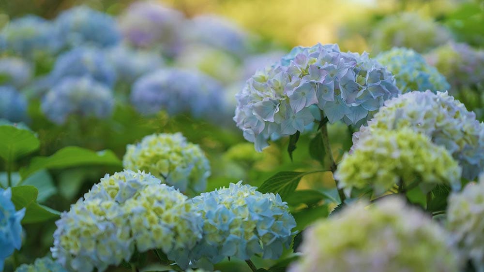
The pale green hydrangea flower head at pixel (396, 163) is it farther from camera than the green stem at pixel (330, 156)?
no
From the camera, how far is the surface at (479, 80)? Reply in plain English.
Depth: 139.9 cm.
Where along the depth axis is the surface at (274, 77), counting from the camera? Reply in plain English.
Around 103.9 cm.
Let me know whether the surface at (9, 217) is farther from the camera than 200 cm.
no
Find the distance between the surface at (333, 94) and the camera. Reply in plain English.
I'd estimate 101.2 cm.
